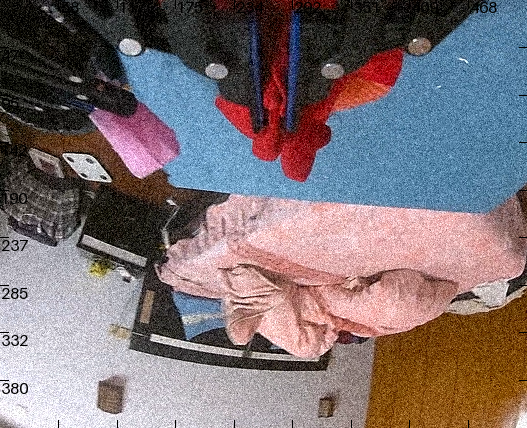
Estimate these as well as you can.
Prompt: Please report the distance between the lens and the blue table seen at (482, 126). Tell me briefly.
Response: The depth is 0.24 metres.

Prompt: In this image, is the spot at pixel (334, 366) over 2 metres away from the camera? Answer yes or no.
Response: yes

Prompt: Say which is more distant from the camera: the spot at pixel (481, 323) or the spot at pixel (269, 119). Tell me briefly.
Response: The spot at pixel (481, 323) is further away.

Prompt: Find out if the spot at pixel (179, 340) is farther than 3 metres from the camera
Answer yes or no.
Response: no

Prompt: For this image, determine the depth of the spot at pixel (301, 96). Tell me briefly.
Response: I'd say 0.09 metres.

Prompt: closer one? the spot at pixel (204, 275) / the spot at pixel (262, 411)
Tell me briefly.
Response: Looks like the spot at pixel (204, 275).

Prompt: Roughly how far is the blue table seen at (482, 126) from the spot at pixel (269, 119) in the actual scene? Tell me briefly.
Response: roughly 0.29 metres

